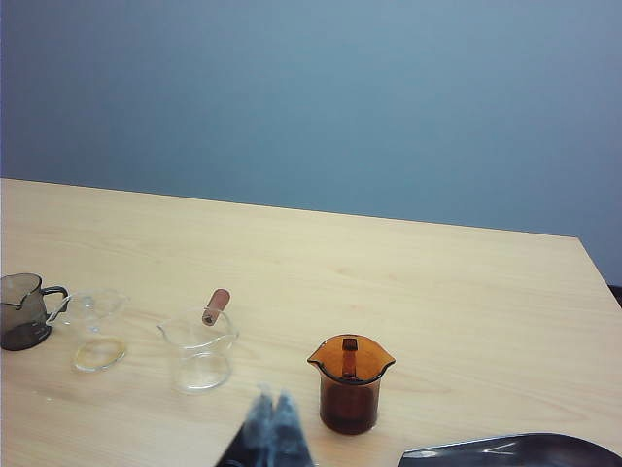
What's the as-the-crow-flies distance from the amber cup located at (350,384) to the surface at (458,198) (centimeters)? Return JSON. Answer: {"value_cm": 62.6}
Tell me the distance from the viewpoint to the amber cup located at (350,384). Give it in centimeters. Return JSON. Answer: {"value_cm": 34.4}
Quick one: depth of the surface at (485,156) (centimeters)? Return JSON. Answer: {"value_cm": 84.2}
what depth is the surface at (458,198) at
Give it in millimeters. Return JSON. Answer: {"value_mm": 885}
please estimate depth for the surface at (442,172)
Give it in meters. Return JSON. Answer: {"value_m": 0.868}
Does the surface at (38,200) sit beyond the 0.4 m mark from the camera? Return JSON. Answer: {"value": true}
